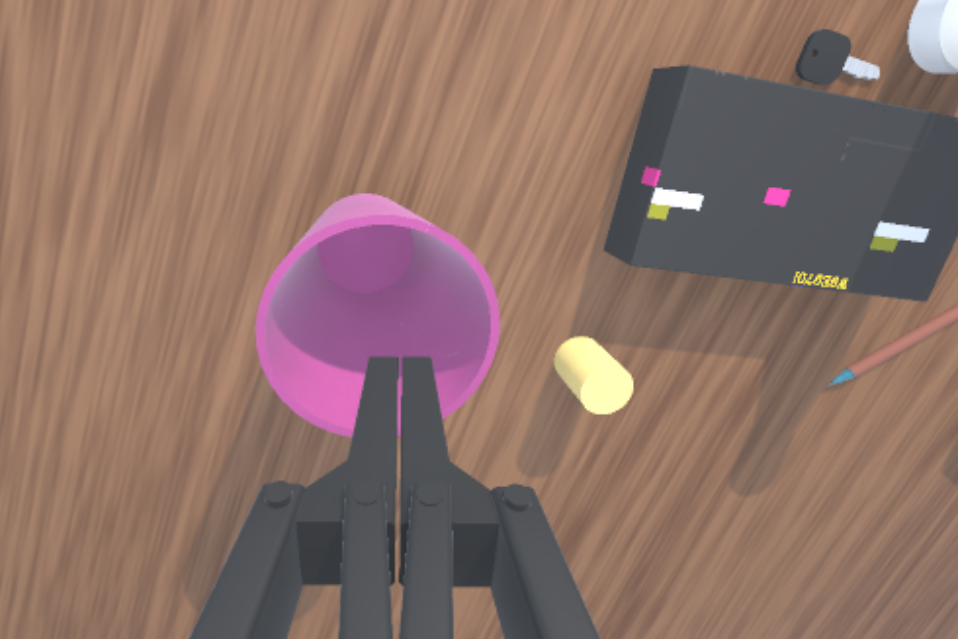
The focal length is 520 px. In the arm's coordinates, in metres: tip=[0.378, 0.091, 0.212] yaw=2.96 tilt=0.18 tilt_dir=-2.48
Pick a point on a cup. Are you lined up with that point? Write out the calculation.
Cup: at (374, 311)
Where the gripper would land: (370, 245)
Error right in the image ~ 0.001 m
Error up in the image ~ -0.028 m
Image right, in the arm's axes = (cos(yaw), sin(yaw)) = (cos(2.96), sin(2.96)) = (-0.984, 0.181)
Image up, in the arm's axes = (-sin(yaw), cos(yaw)) = (-0.181, -0.984)
Move = error right * image right + error up * image up = 0.001 * (-0.984, 0.181) + (-0.028) * (-0.181, -0.984) = (0.004, 0.028) m
Target = tip + move = (0.378, 0.091) + (0.004, 0.028) = (0.382, 0.119) m
Distance to move = sqrt(0.004**2 + 0.028**2) = 0.028 m
Lined up (within 0.02 m)? 0.028 >= 0.02, so no
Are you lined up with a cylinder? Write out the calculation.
Cylinder: at (593, 376)
Where the gripper would land: (370, 245)
Error right in the image ~ 0.112 m
Error up in the image ~ -0.064 m
Image right, in the arm's axes = (cos(yaw), sin(yaw)) = (cos(2.96), sin(2.96)) = (-0.984, 0.181)
Image up, in the arm's axes = (-sin(yaw), cos(yaw)) = (-0.181, -0.984)
Move = error right * image right + error up * image up = 0.112 * (-0.984, 0.181) + (-0.064) * (-0.181, -0.984) = (-0.099, 0.083) m
Target = tip + move = (0.378, 0.091) + (-0.099, 0.083) = (0.279, 0.174) m
Distance to move = sqrt((-0.099)**2 + 0.083**2) = 0.129 m
Lined up (within 0.02 m)? 0.129 >= 0.02, so no
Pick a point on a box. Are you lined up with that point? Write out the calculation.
Box: at (796, 184)
Where the gripper would land: (370, 245)
Error right in the image ~ 0.207 m
Error up in the image ~ 0.033 m
Image right, in the arm's axes = (cos(yaw), sin(yaw)) = (cos(2.96), sin(2.96)) = (-0.984, 0.181)
Image up, in the arm's axes = (-sin(yaw), cos(yaw)) = (-0.181, -0.984)
Move = error right * image right + error up * image up = 0.207 * (-0.984, 0.181) + 0.033 * (-0.181, -0.984) = (-0.210, 0.005) m
Target = tip + move = (0.378, 0.091) + (-0.210, 0.005) = (0.168, 0.096) m
Distance to move = sqrt((-0.210)**2 + 0.005**2) = 0.210 m
Lined up (within 0.02 m)? 0.210 >= 0.02, so no
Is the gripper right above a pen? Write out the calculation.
Pen: at (917, 335)
Where the gripper would land: (370, 245)
Error right in the image ~ 0.337 m
Error up in the image ~ -0.063 m
Image right, in the arm's axes = (cos(yaw), sin(yaw)) = (cos(2.96), sin(2.96)) = (-0.984, 0.181)
Image up, in the arm's axes = (-sin(yaw), cos(yaw)) = (-0.181, -0.984)
Move = error right * image right + error up * image up = 0.337 * (-0.984, 0.181) + (-0.063) * (-0.181, -0.984) = (-0.320, 0.123) m
Target = tip + move = (0.378, 0.091) + (-0.320, 0.123) = (0.058, 0.214) m
Distance to move = sqrt((-0.320)**2 + 0.123**2) = 0.343 m
Lined up (within 0.02 m)? 0.343 >= 0.02, so no
